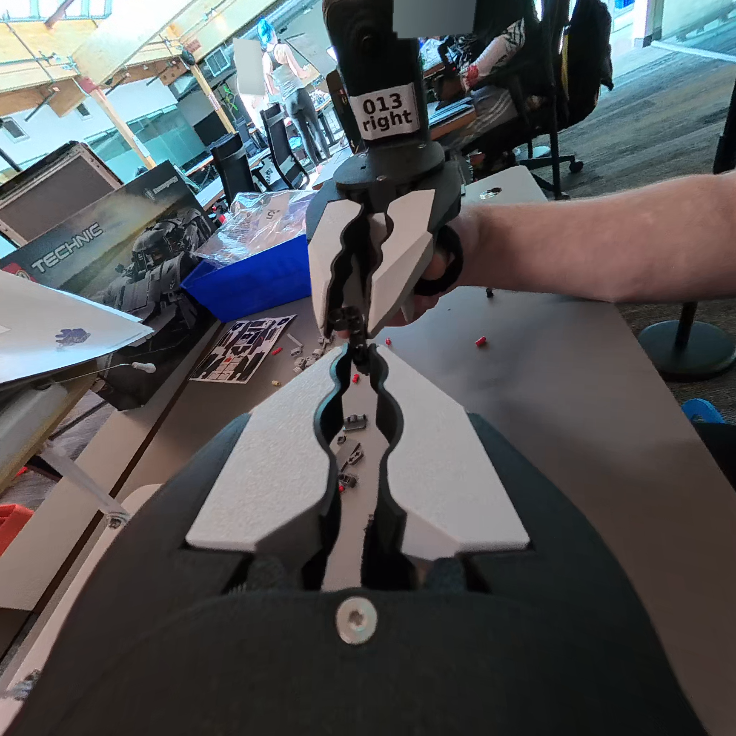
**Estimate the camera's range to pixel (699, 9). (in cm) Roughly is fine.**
293 cm

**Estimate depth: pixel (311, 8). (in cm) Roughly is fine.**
497 cm

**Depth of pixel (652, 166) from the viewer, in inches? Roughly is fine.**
74 in

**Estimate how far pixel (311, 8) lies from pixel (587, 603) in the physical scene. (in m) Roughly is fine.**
7.07 m

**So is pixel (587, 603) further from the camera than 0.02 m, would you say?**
Yes

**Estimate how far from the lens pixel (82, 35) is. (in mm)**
4931 mm

